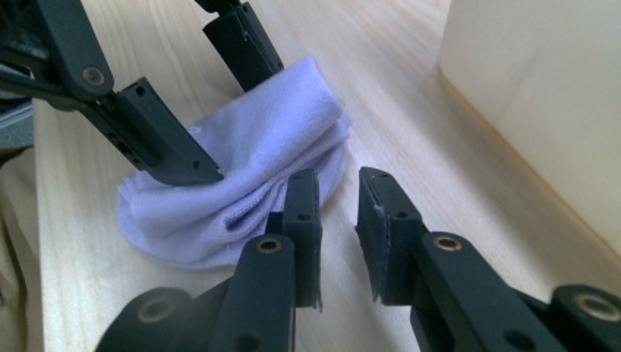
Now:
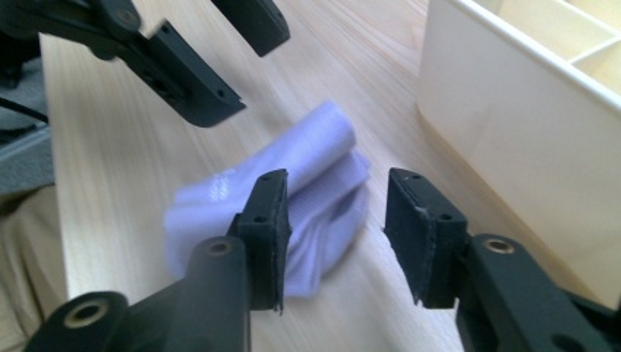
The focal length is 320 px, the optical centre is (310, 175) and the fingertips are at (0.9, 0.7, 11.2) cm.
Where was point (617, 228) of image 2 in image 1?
out of view
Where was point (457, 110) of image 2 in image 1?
[490, 64]
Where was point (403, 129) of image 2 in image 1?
[422, 91]
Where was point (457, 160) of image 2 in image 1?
[483, 126]
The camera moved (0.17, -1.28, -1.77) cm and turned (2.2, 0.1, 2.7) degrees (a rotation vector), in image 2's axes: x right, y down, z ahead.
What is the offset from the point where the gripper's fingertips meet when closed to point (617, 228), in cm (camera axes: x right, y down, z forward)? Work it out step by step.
Same point in image 1: out of view, so can't triangulate
Depth by eye ≈ 9.8 cm
Right of the camera = (x - centre x) * depth / focal length = (617 - 310) * 9.8 / 320 = 9.4 cm
Down from the camera = (y - centre y) * depth / focal length = (228 - 175) * 9.8 / 320 = 1.6 cm
From the fingertips = (right, down, depth) - fingertips = (9.4, 1.6, 9.8) - (0.9, 0.7, 11.2) = (8.5, 0.9, -1.4) cm
Between the fingers? no
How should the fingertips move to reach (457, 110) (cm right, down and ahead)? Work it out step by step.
Same point in image 1: (490, 64)
Lens distortion: small
Without the rotation = (490, 64) rotated by (-2.2, -0.1, -2.7) degrees = (482, 70)
Shift in y = 70 - 110 = -40 px
Pixels from centre = 70 - 175 = -105 px
Depth = (focal length * move down - pixels from centre * move ahead) / shift = (320 * (-1.28) - (-105) * (-1.77)) / (-40) = (-409.6 - 185.85) / (-40) = -595.45 / (-40) = 14.9 cm
Right of the camera = (x - centre x) * depth / focal length = (457 - 310) * 14.9 / 320 = 6.8 cm
Down from the camera = (y - centre y) * depth / focal length = (110 - 175) * 14.9 / 320 = -3.0 cm
From the fingertips = (right, down, depth) - fingertips = (6.8, -3.0, 14.9) - (0.9, 0.7, 11.2) = (5.9, -3.7, 3.7) cm
Between the fingers? no
